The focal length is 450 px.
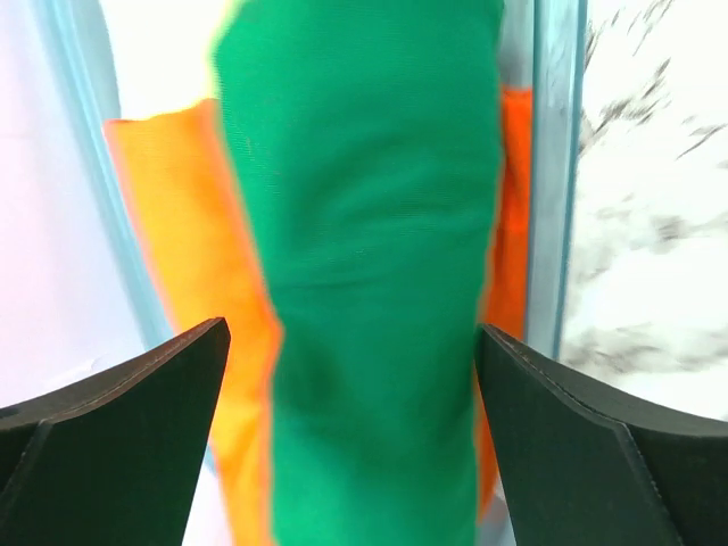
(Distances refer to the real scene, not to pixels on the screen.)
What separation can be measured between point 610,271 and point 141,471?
0.191 meters

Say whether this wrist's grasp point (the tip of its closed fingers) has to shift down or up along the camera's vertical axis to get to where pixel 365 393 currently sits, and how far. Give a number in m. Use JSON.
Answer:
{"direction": "down", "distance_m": 0.018}

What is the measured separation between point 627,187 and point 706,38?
0.054 metres

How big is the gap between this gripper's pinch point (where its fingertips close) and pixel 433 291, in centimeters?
3.2

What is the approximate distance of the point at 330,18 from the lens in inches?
4.83

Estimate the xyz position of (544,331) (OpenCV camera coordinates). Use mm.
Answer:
(88, 26, 219)

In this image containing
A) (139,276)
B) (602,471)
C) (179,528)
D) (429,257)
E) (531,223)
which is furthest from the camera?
(139,276)

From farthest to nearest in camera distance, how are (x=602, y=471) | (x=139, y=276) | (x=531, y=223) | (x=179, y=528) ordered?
(x=139, y=276) → (x=531, y=223) → (x=179, y=528) → (x=602, y=471)

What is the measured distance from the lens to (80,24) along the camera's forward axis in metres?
0.221

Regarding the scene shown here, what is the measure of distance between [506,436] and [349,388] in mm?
51

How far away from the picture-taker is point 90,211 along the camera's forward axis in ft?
0.931

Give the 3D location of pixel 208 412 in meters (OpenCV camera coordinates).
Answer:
(-0.047, 0.040, 0.132)

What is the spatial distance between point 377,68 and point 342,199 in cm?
3.8

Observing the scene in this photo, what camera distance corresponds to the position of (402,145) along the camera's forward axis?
134 millimetres

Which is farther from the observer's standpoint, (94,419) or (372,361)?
(372,361)

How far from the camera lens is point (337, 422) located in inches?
5.79

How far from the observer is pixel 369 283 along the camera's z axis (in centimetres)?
13.8

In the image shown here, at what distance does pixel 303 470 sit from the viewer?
0.508ft

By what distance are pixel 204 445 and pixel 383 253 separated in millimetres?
78

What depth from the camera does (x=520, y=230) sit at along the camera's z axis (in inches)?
7.87

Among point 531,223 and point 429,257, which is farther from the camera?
point 531,223

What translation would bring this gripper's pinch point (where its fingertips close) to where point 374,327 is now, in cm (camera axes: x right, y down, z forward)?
(0.9, -0.3, -0.9)

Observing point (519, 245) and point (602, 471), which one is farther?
point (519, 245)

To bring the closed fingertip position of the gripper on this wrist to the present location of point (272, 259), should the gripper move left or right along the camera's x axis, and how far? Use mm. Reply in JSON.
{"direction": "left", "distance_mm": 24}

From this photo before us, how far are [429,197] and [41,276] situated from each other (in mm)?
262

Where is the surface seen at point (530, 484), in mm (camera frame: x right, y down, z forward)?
(37, 46, 99)

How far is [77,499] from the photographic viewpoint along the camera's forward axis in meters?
0.074
